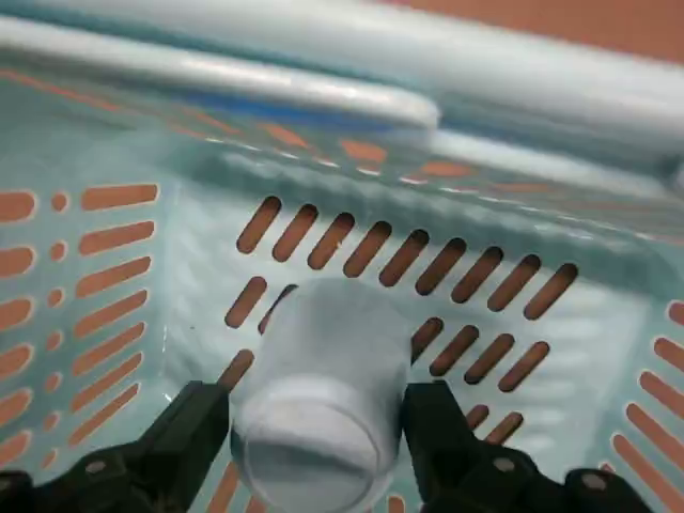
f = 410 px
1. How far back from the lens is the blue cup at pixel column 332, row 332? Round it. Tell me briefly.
The blue cup at pixel column 332, row 332 sits about 14 cm away.
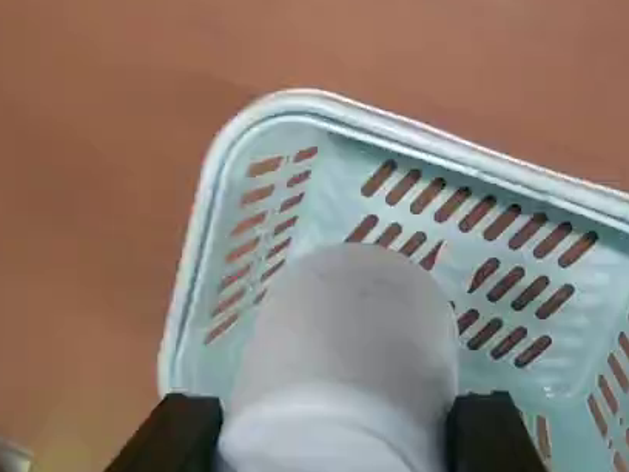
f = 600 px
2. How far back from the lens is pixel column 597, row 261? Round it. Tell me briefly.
Pixel column 597, row 261 sits about 39 cm away.
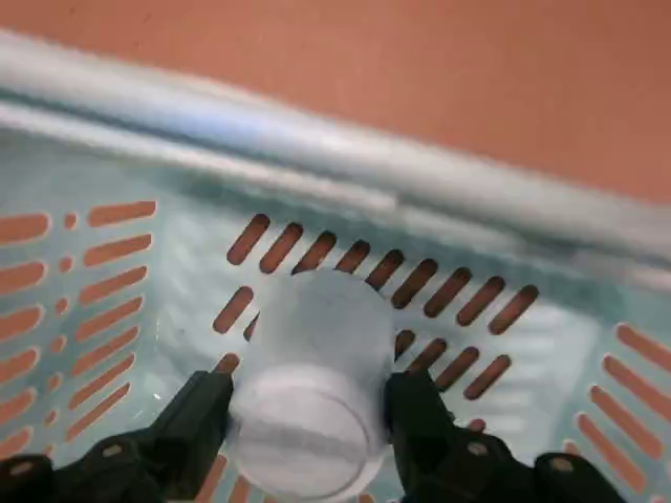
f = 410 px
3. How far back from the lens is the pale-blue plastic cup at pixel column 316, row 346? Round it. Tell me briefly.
The pale-blue plastic cup at pixel column 316, row 346 sits about 13 cm away.
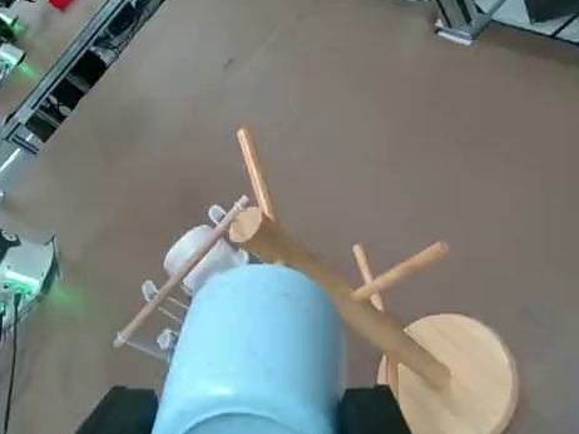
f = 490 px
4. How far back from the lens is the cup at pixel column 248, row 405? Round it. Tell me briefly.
The cup at pixel column 248, row 405 sits about 11 cm away.
